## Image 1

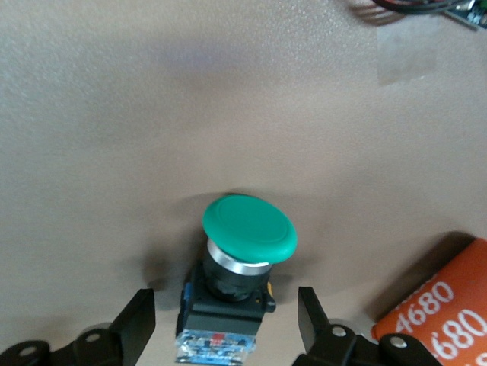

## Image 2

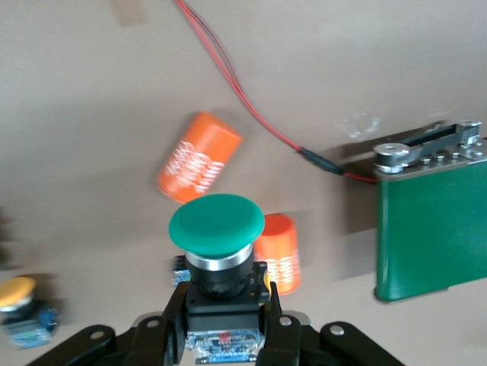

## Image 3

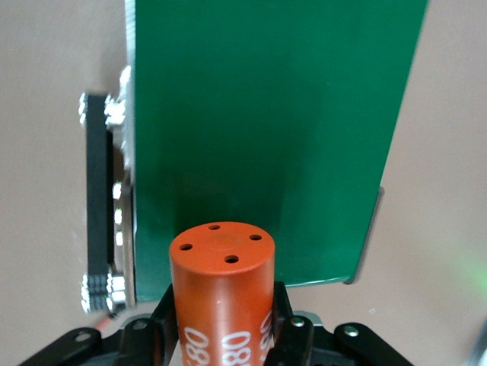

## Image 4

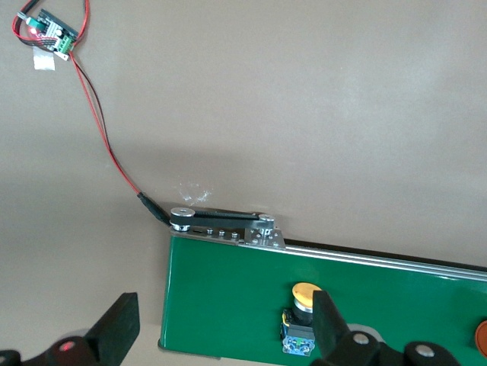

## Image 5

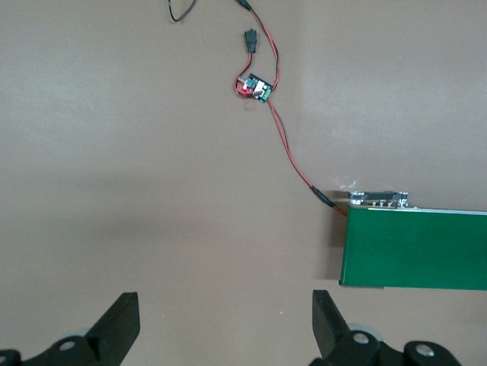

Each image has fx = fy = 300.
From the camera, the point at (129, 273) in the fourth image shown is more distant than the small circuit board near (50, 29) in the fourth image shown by 7 centimetres.
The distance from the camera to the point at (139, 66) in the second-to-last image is 36 centimetres.
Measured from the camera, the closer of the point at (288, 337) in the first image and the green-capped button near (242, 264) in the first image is the green-capped button near (242, 264) in the first image.
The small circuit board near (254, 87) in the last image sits 54 centimetres from the camera.
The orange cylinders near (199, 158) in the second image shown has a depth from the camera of 26 centimetres.
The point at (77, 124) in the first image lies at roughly 11 centimetres from the camera.
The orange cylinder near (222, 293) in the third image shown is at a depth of 11 centimetres.
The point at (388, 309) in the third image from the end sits 35 centimetres from the camera.
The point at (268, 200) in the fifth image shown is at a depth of 59 centimetres.
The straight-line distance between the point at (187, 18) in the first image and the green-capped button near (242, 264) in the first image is 9 centimetres.
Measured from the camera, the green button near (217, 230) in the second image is 12 centimetres away.
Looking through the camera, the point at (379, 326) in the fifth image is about 64 centimetres away.
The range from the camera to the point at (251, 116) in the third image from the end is 15 centimetres.
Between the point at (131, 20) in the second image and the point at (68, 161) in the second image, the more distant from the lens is the point at (68, 161) in the second image.
